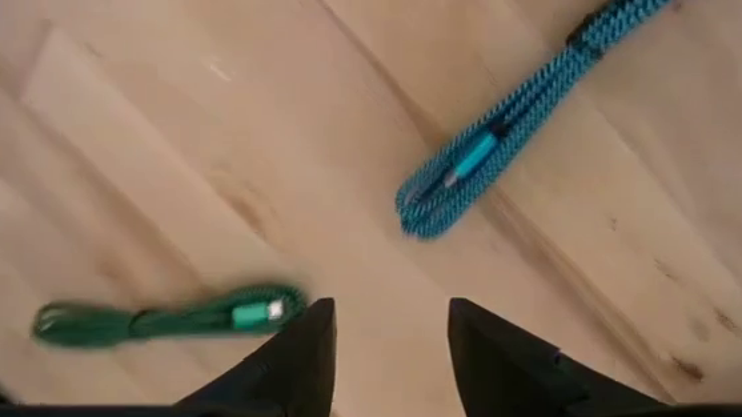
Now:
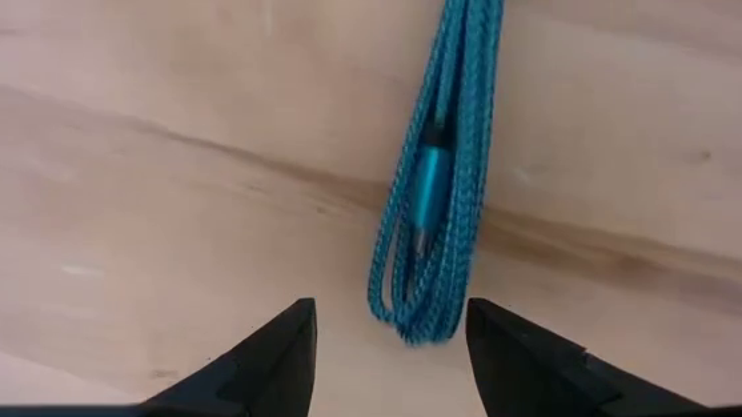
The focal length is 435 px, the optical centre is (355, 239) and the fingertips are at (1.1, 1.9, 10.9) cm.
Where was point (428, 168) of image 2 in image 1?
[481, 142]
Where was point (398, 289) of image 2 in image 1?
[418, 196]
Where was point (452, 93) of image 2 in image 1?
[522, 110]
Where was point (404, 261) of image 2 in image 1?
[435, 183]
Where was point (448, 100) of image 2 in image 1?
[517, 111]
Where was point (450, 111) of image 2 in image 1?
[515, 118]
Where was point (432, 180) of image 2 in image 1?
[482, 149]
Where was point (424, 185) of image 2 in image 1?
[473, 150]
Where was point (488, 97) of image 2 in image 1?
[537, 125]
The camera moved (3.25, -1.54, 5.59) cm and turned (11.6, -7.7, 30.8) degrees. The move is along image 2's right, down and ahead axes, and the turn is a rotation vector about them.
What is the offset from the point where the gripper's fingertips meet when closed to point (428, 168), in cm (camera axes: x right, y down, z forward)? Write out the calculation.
Match in image 1: (481, 142)
Lens distortion: small
Without the rotation = (481, 142) rotated by (-11.6, 7.7, -30.8) degrees = (492, 160)
Shift in x = 492 - 428 = 64 px
Pixels from centre = 492 - 355 = 137 px
Depth = (focal length · move right - pixels from centre · move ahead) / shift = (435 · 3.25 - 137 · 5.59) / 64 = (1413.75 - 765.83) / 64 = 647.92 / 64 = 10.1 cm
Right of the camera = (x - centre x) · depth / focal length = (428 - 355) · 10.1 / 435 = 1.7 cm
Down from the camera = (y - centre y) · depth / focal length = (168 - 239) · 10.1 / 435 = -1.6 cm
From the fingertips = (right, down, depth) - fingertips = (1.7, -1.6, 10.1) - (1.1, 1.9, 10.9) = (0.6, -3.5, -0.8) cm
Between the fingers? no
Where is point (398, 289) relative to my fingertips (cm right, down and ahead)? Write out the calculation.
Match in image 1: (418, 196)
Lens distortion: small
Without the rotation = (418, 196) rotated by (-11.6, 7.7, -30.8) degrees = (467, 238)
Shift in x = 467 - 398 = 69 px
Pixels from centre = 467 - 355 = 112 px
Depth = (focal length · move right - pixels from centre · move ahead) / shift = (435 · 3.25 - 112 · 5.59) / 69 = (1413.75 - 626.08) / 69 = 787.67 / 69 = 11.4 cm
Right of the camera = (x - centre x) · depth / focal length = (398 - 355) · 11.4 / 435 = 1.1 cm
Down from the camera = (y - centre y) · depth / focal length = (289 - 239) · 11.4 / 435 = 1.3 cm
From the fingertips = (right, down, depth) - fingertips = (1.1, 1.3, 11.4) - (1.1, 1.9, 10.9) = (0.0, -0.6, 0.5) cm
Between the fingers? maybe
